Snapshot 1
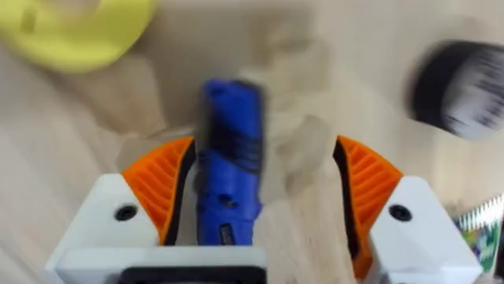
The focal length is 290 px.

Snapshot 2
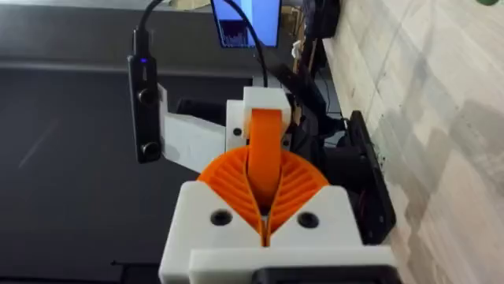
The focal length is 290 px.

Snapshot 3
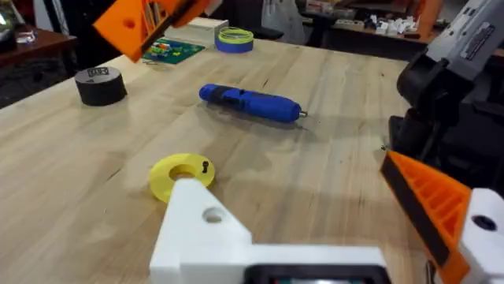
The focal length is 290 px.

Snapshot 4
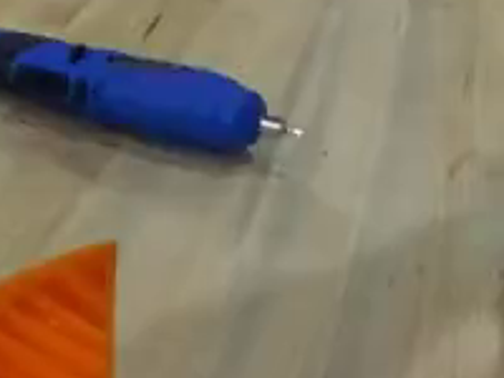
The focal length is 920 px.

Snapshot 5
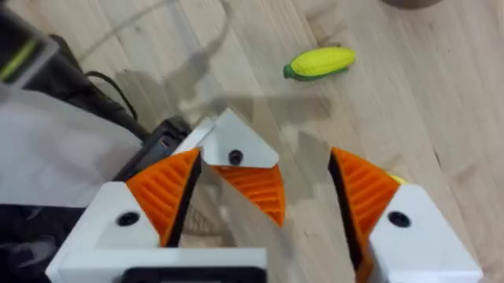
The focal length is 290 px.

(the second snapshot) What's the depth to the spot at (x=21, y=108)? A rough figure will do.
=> 3.11 m
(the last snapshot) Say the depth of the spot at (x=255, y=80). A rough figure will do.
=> 0.38 m
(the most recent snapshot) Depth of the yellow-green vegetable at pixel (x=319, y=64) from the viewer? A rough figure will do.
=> 0.35 m
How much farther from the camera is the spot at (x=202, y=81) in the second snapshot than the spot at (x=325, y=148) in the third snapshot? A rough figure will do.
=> 3.24 m
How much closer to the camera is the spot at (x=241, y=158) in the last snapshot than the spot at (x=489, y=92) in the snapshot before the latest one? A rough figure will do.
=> 0.47 m
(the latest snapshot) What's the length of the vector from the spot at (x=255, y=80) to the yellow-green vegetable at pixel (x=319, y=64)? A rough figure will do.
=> 0.09 m
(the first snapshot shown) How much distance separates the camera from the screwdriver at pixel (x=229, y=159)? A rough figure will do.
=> 0.22 m
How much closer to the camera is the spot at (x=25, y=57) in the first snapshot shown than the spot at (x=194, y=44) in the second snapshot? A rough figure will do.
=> 3.23 m
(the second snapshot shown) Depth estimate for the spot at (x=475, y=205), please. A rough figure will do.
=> 0.22 m
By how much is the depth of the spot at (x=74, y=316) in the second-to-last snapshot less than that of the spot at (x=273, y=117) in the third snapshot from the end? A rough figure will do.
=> 0.37 m
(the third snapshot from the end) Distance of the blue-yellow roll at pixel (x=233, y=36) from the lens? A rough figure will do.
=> 0.87 m
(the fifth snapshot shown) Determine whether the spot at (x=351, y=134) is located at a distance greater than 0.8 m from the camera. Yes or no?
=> No
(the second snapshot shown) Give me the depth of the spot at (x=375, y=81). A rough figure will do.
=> 0.42 m
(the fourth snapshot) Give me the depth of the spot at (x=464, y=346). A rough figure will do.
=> 0.44 m
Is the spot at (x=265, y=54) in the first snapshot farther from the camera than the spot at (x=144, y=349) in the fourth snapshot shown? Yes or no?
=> No
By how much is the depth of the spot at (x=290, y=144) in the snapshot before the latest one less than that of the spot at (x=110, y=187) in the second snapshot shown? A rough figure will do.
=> 1.92 m
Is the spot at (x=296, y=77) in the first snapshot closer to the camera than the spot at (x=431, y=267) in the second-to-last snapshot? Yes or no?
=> Yes
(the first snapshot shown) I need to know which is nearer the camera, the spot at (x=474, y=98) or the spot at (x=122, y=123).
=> The spot at (x=122, y=123)
